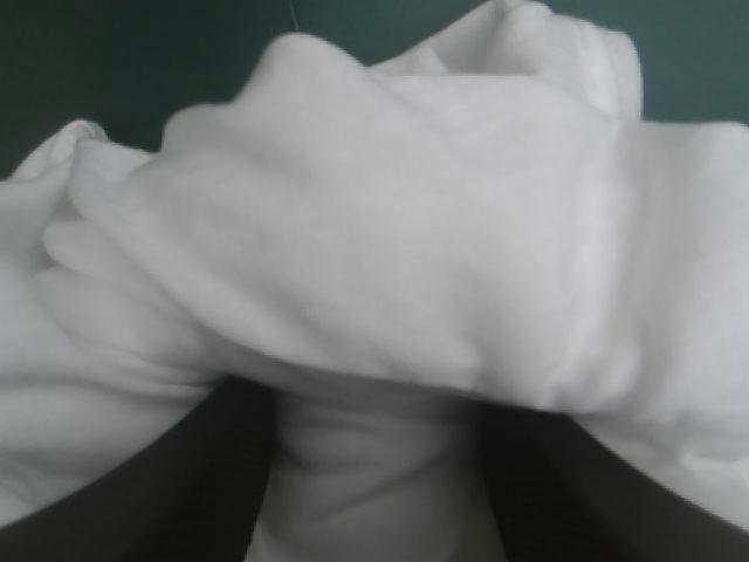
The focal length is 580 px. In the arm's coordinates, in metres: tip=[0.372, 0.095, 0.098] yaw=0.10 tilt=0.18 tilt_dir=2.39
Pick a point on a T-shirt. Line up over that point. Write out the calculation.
T-shirt: pixel (386, 234)
Going straight down, the gripper lands at: (379, 406)
Error right in the image ≈ 0.003 m
Error up in the image ≈ 0.042 m
Image right, in the arm's axes = (cos(yaw), sin(yaw)) = (cos(0.10), sin(0.10)) = (0.995, 0.100)
Image up, in the arm's axes = (-sin(yaw), cos(yaw)) = (-0.100, 0.995)
Move = error right * image right + error up * image up = 0.003 * (0.995, 0.100) + 0.042 * (-0.100, 0.995) = (-0.001, 0.042) m
New position = tip + move = (0.372, 0.095) + (-0.001, 0.042) = (0.371, 0.137) m
Length of the move = sqrt((-0.001)^2 + 0.042^2) = 0.042 m
Lined up before the move (within 0.02 m)? 0.042 >= 0.02, so no
